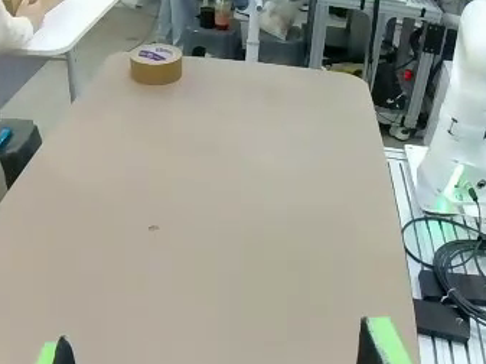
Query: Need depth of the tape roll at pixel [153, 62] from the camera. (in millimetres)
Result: 1049 millimetres, roughly.
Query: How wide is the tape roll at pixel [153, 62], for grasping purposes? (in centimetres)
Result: About 10.1 centimetres, judging by the image.
